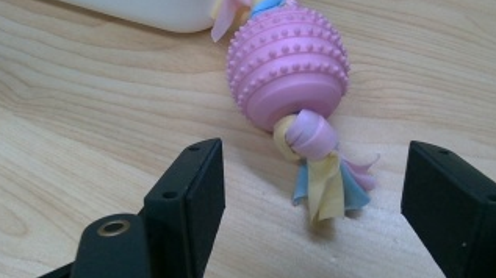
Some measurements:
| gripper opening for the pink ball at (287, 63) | 5.2 cm |
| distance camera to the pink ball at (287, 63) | 13.4 cm |
